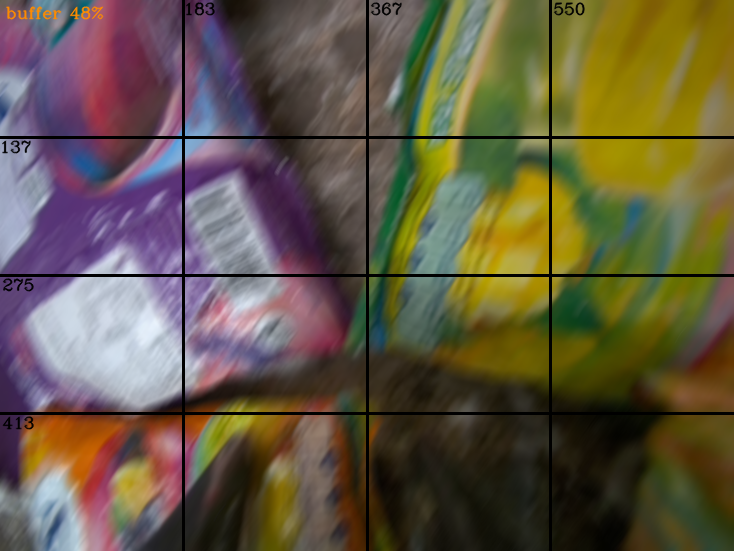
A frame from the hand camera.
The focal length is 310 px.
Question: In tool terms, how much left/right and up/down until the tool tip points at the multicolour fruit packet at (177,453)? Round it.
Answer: left: 0.05 meters and down: 0.01 meters

